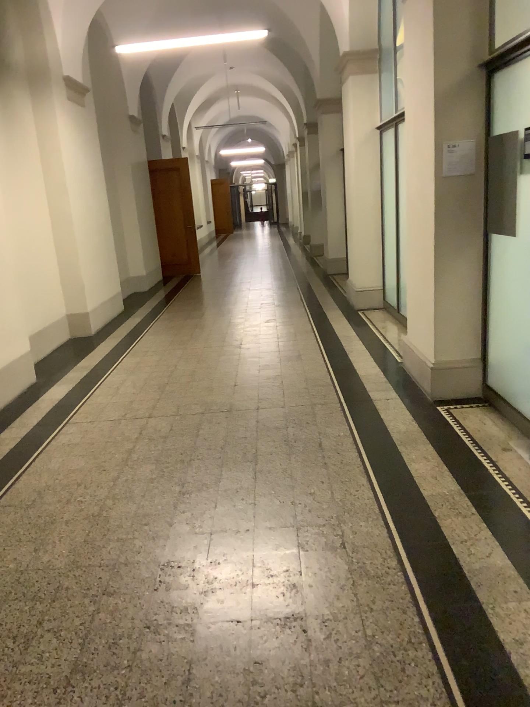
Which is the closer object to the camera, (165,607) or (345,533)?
(165,607)

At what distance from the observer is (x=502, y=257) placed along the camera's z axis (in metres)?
3.78

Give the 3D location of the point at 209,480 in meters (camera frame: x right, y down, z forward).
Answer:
(-0.31, 0.71, 3.25)

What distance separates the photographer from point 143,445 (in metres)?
3.80

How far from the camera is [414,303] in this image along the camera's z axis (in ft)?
14.7

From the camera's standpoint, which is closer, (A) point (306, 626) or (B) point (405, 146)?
(A) point (306, 626)

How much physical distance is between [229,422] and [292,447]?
639 millimetres

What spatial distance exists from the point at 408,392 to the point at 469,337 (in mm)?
606

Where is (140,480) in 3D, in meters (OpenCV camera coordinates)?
(-0.71, 0.73, 3.31)

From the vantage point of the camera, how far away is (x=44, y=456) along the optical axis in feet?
12.2

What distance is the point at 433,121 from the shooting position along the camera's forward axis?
12.4 feet

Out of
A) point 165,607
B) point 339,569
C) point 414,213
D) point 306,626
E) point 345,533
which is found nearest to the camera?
point 306,626

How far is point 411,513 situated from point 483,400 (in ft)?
5.46

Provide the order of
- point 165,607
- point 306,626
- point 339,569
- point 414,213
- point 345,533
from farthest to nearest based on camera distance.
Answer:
point 414,213 > point 345,533 > point 339,569 > point 165,607 > point 306,626

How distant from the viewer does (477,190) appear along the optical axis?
384 cm

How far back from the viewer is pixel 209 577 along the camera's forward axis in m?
2.42

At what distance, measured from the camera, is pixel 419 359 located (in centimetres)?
439

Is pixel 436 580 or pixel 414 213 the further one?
pixel 414 213

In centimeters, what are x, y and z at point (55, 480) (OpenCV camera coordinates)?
(-121, 74, 338)

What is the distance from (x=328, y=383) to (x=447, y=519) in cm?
214

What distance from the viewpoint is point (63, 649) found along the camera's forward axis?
209cm

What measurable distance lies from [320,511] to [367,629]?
0.83m

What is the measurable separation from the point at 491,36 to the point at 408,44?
1.85ft
